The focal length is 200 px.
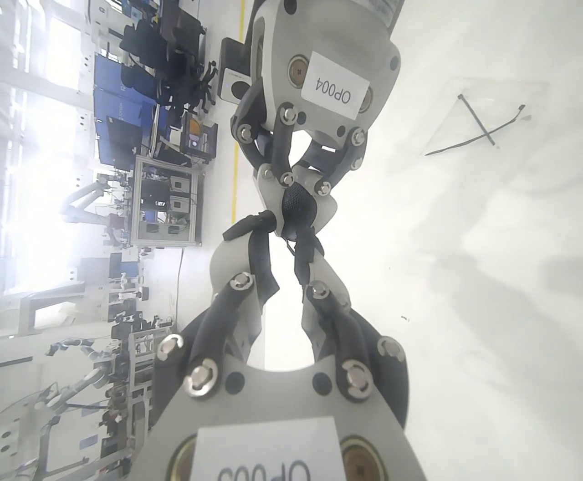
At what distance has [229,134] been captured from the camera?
255.4 centimetres

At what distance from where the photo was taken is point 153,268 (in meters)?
5.39

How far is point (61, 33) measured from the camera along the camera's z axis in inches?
136.07

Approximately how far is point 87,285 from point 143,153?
11.603 feet

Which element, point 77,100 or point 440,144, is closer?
point 440,144

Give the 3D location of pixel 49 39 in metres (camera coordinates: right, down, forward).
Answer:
(-3.876, -3.346, 3.404)

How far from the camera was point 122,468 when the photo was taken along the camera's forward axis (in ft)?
9.54

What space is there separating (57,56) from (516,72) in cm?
600.7

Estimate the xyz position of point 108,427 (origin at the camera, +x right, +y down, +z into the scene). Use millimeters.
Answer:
(-2704, 2952, 3189)

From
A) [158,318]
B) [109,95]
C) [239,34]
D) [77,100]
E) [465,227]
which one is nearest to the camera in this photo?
[465,227]

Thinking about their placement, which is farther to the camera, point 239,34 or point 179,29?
point 179,29

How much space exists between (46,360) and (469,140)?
17.100ft

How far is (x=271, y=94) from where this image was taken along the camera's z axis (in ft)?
0.31

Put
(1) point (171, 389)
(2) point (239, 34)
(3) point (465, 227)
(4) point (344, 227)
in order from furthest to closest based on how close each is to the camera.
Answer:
(2) point (239, 34) > (4) point (344, 227) > (3) point (465, 227) > (1) point (171, 389)

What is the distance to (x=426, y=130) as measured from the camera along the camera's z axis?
30.2 cm

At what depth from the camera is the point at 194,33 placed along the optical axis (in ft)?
10.22

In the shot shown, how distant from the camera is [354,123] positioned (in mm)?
113

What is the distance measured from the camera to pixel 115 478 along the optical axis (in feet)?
9.18

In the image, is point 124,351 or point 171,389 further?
point 124,351

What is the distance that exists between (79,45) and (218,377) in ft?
19.91

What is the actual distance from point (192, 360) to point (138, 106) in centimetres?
477.9

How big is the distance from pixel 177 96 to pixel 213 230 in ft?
7.26

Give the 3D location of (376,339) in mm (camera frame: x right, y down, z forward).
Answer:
(35, 37, 75)
